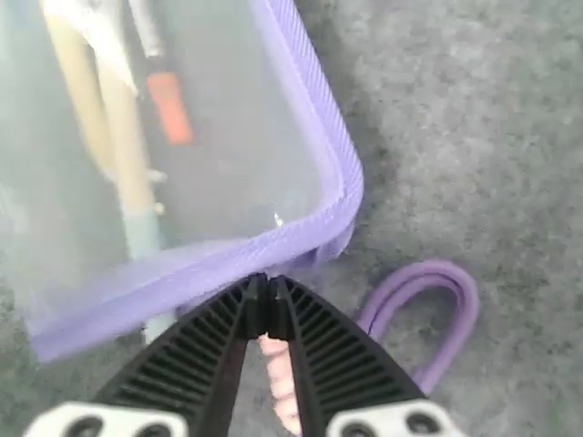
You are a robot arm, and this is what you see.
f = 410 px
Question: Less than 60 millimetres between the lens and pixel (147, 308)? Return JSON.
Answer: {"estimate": false}

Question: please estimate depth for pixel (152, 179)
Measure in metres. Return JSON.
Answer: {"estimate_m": 0.158}

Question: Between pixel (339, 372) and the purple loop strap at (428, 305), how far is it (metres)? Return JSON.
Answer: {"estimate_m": 0.075}

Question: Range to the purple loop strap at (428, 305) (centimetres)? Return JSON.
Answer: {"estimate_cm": 15.3}

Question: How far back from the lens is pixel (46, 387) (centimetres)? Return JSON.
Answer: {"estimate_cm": 16.3}

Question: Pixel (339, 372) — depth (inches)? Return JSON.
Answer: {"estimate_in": 3.5}

